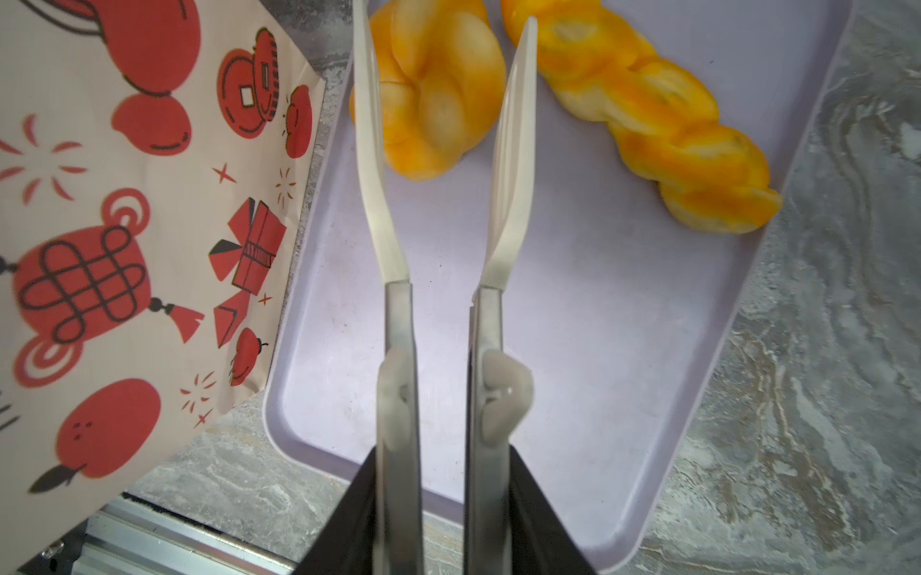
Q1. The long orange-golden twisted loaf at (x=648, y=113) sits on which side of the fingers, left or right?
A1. Right

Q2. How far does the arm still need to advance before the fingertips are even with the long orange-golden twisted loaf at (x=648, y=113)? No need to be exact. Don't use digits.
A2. Thirteen centimetres

